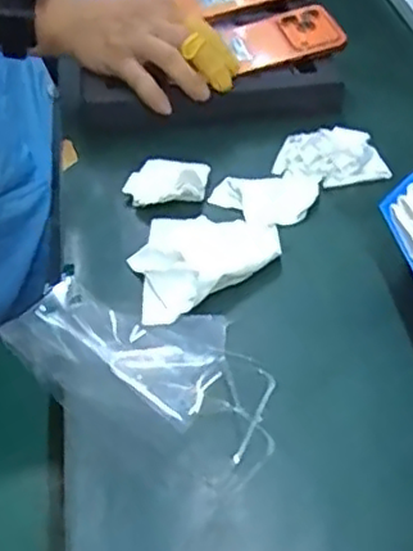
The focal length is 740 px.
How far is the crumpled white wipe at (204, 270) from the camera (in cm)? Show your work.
Endpoints: (142, 310), (277, 230)
Real size ≈ 11.0 cm
Apparent size = √((277 - 142)² + (310 - 230)²) = 157 px
Depth = focal length · real size / apparent size = 740 · 11.0 / 157 = 51.8 cm
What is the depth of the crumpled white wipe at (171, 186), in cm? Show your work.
Endpoints: (124, 185), (208, 178)
Real size ≈ 6.5 cm
Apparent size = √((208 - 124)² + (185 - 178)²) = 84 px
Depth = focal length · real size / apparent size = 740 · 6.5 / 84 = 57.3 cm
